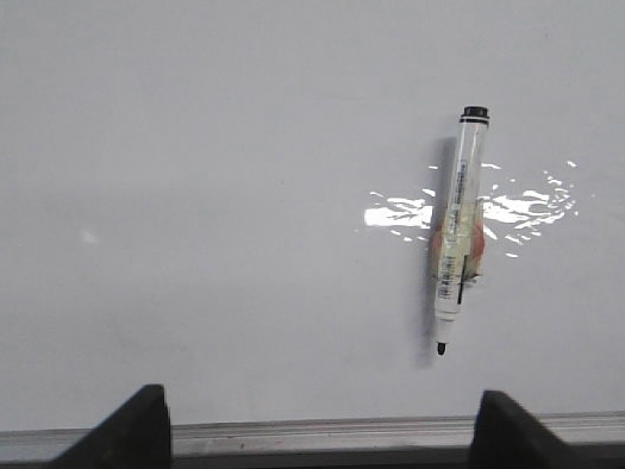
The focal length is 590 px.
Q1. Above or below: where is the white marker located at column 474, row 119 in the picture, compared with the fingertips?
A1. above

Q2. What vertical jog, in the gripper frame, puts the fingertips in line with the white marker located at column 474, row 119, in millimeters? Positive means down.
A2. -33

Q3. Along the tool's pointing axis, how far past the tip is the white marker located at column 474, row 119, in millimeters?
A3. 218

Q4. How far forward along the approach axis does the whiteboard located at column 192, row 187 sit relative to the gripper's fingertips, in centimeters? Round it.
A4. 24

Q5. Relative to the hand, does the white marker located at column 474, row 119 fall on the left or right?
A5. right

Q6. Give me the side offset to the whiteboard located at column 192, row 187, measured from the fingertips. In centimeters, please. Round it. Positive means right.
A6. -7

